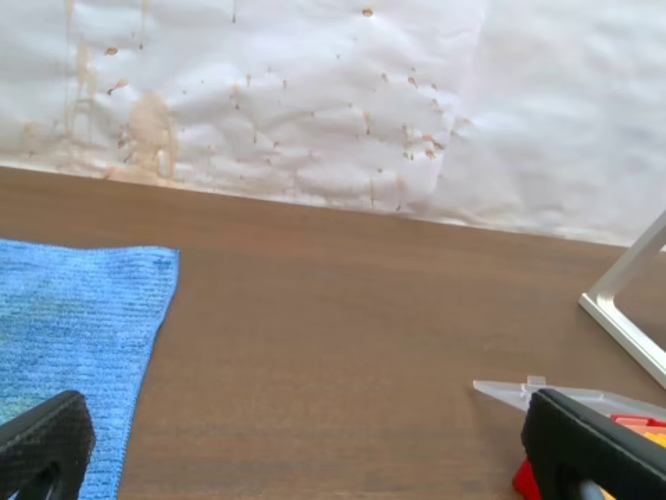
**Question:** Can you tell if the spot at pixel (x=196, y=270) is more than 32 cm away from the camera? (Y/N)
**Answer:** Y

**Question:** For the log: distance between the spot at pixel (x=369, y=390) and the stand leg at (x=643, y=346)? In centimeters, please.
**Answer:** 29.6 cm

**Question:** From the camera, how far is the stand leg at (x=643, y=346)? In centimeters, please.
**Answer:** 45.9 cm

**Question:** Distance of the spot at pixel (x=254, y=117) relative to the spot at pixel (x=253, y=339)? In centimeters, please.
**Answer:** 32.0 cm

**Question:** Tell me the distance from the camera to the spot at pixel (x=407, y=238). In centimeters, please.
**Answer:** 60.3 cm

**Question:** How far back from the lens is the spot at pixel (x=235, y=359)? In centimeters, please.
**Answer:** 34.2 cm

